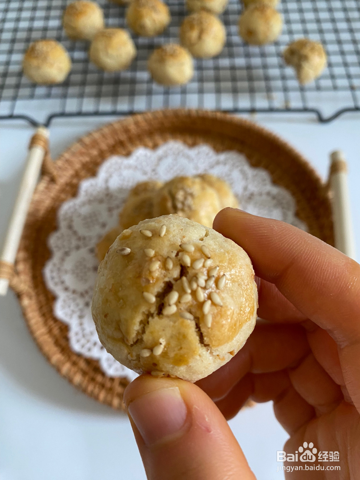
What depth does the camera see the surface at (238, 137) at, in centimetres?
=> 36.1 centimetres, roughly.
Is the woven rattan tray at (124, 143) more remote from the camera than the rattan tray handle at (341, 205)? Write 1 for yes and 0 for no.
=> 1
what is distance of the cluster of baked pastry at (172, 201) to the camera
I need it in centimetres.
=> It's about 28.9 centimetres away.
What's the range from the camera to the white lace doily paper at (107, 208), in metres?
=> The camera is 0.342 metres from the white lace doily paper at (107, 208).
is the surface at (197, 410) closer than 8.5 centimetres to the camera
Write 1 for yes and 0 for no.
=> 0
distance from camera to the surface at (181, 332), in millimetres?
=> Somewhere near 180 millimetres.
